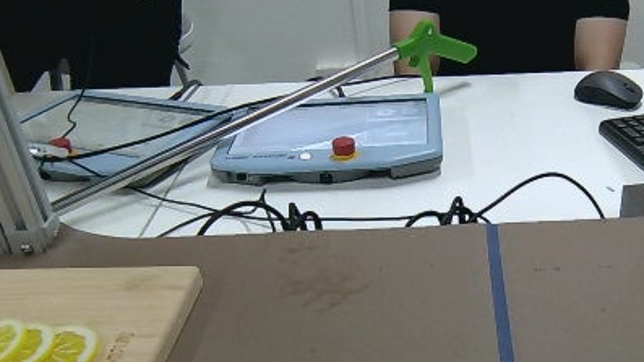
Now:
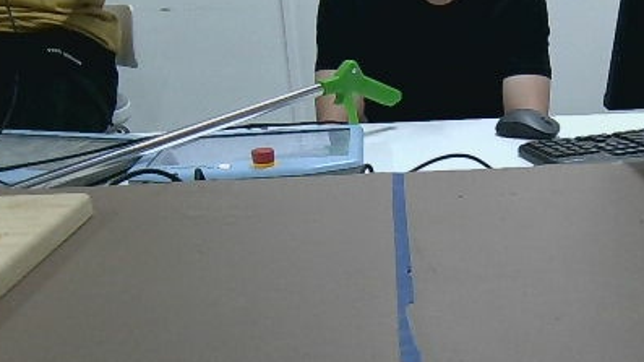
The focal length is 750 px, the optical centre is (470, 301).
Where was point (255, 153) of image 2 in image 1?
[336, 144]
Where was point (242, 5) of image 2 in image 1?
out of view
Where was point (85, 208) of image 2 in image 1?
[196, 285]
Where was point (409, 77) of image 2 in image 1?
[483, 20]
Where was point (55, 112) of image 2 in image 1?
[124, 50]
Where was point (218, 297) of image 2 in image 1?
out of view
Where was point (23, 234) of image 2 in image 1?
[149, 337]
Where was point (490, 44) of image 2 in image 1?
out of view
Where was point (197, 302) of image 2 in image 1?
out of view
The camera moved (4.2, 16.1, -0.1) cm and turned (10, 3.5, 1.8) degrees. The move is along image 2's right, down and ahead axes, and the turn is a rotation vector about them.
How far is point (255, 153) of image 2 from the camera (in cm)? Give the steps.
Match in image 1: (336, 144)
Lens distortion: small
With the camera's turn undone = (336, 144) rotated by (-10, -3.5, -1.8) degrees = (288, 281)
Shift in y = 281 - 153 = 128 px
Pixels from centre = 281 - 301 = -20 px
Depth = (focal length * move down - pixels from centre * move ahead) / shift = (750 * 16.1 - (-20) * (-0.1)) / 128 = (12075 - 2) / 128 = 12073 / 128 = 94.3 cm
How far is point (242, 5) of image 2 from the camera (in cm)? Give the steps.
Match in image 1: out of view, so can't triangulate
Depth by eye ~ 233.0 cm
